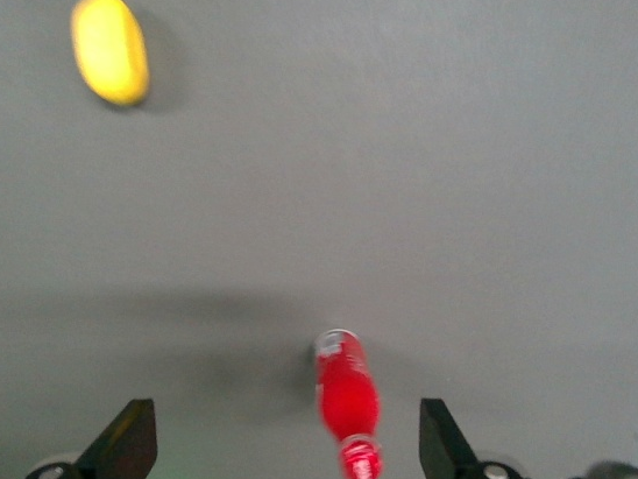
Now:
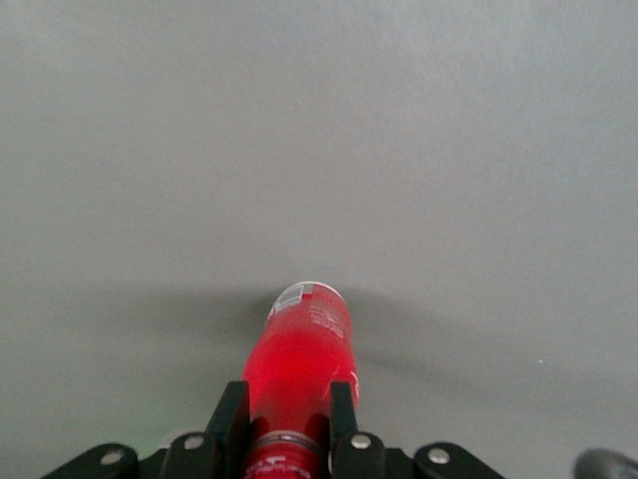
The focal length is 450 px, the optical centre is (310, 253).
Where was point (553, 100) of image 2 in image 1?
[444, 217]
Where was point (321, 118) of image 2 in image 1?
[295, 230]
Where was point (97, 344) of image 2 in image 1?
[134, 390]
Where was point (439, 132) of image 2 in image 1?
[373, 237]
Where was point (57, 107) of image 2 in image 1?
[107, 226]
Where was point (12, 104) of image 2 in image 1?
[72, 224]
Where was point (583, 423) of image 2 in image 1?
[476, 420]
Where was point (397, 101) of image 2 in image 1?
[345, 219]
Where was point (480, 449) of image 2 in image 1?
[409, 443]
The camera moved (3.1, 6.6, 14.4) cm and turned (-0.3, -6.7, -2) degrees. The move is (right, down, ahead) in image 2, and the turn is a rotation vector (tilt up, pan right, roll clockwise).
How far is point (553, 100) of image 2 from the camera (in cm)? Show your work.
Match in image 1: (444, 217)
Lens distortion: small
Without the rotation = (444, 217) rotated by (0.3, 6.7, 2) degrees = (505, 219)
Parallax in y = 219 - 100 = 119 px
Pixels from centre = 219 - 253 = -34 px
Depth = (focal length · move down - pixels from centre · move ahead) / parallax = (450 · 6.6 - (-34) · 14.4) / 119 = (2970 - (-489.6)) / 119 = 3459.6 / 119 = 29.1 cm
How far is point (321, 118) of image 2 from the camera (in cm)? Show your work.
Match in image 1: (295, 230)
Lens distortion: small
Without the rotation = (295, 230) rotated by (0.3, 6.7, 2) degrees = (349, 228)
Parallax in y = 228 - 118 = 110 px
Pixels from centre = 228 - 253 = -25 px
Depth = (focal length · move down - pixels from centre · move ahead) / parallax = (450 · 6.6 - (-25) · 14.4) / 110 = (2970 - (-360)) / 110 = 3330 / 110 = 30.3 cm
